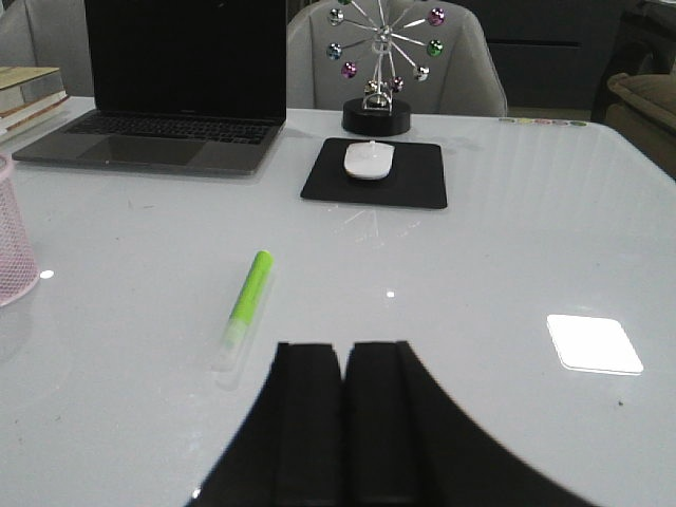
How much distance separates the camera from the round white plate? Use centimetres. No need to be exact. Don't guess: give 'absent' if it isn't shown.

absent

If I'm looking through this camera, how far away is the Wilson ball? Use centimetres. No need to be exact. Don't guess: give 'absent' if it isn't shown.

absent

